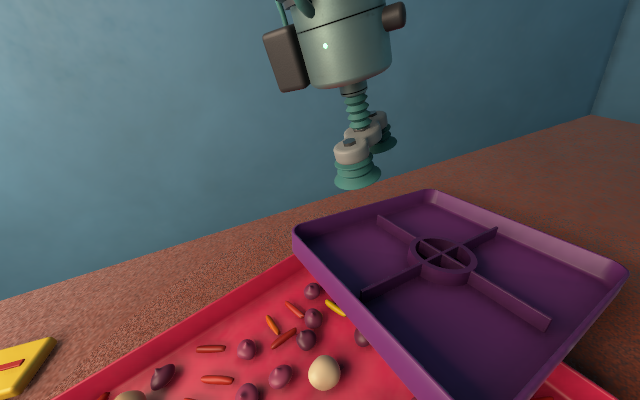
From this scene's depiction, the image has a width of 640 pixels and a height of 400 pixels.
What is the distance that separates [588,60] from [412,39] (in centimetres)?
91.6

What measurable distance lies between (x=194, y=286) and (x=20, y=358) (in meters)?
0.344

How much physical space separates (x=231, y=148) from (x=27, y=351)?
0.752 m

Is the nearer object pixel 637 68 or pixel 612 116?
pixel 637 68

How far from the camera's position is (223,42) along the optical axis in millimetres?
859

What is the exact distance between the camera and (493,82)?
1.159m

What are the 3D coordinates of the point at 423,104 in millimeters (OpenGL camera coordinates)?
(441, 407, -1132)

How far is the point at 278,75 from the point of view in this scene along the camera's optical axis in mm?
173

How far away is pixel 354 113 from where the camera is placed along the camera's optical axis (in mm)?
177

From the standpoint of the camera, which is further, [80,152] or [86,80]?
[80,152]

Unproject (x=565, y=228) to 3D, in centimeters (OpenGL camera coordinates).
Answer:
(51.9, -6.0, -56.2)

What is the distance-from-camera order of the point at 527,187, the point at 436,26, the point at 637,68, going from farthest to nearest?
the point at 637,68 > the point at 436,26 > the point at 527,187

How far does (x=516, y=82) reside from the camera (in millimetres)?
1187

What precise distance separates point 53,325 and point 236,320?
1.598 feet

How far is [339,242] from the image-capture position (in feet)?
1.746

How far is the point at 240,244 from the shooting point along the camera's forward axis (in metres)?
0.746

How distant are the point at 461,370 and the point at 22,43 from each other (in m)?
1.267

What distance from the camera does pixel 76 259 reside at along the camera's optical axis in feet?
3.626

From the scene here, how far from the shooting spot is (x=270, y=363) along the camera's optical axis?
44.9 centimetres

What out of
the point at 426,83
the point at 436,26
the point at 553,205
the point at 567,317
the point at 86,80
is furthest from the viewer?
the point at 426,83

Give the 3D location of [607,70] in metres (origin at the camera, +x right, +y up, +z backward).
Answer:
(1.364, 0.614, -1.260)

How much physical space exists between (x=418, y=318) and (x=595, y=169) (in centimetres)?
71.5
